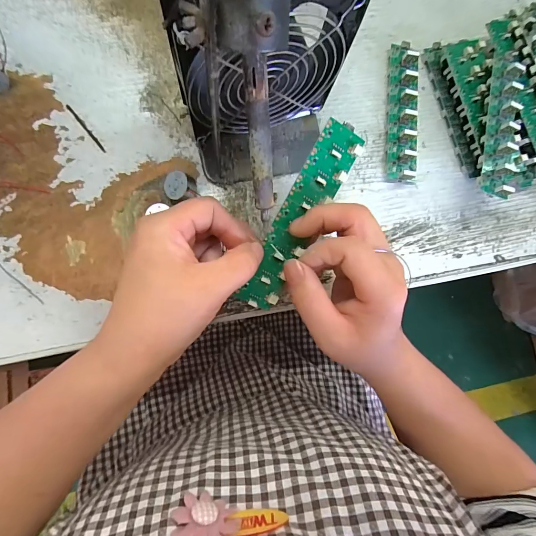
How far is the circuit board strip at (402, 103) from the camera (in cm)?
30.8
